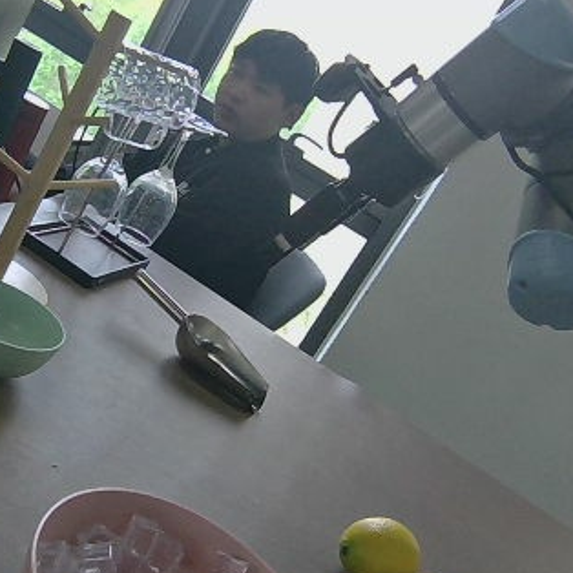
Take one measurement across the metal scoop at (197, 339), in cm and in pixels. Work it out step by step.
True size ≈ 23.9 cm
Edges: (136, 273), (259, 405)
Size in the image = √((259 - 136)² + (405 - 273)²) = 180 px
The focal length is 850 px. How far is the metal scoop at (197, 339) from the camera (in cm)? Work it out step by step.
Distance from the camera = focal length × true size / size in the image = 850 × 23.9 / 180 = 112.9 cm
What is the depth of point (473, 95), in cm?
73.1
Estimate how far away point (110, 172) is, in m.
1.144
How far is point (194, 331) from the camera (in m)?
1.074
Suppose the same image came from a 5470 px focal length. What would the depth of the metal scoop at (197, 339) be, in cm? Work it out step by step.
Distance from the camera = focal length × true size / size in the image = 5470 × 23.9 / 180 = 726.3 cm
